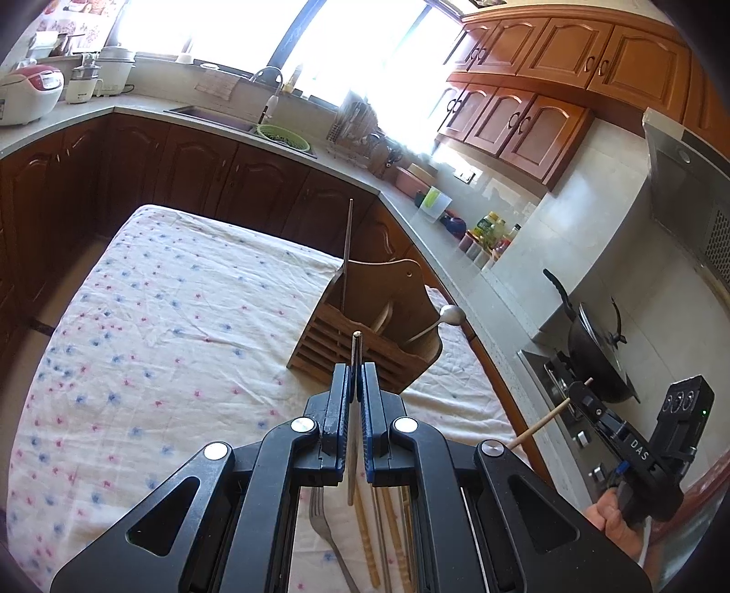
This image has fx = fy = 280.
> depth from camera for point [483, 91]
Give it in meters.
approx. 1.117 m
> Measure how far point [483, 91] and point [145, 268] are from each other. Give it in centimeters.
approx. 171.5 cm
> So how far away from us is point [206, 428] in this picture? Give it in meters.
approx. 0.236 m
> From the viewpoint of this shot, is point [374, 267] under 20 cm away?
no
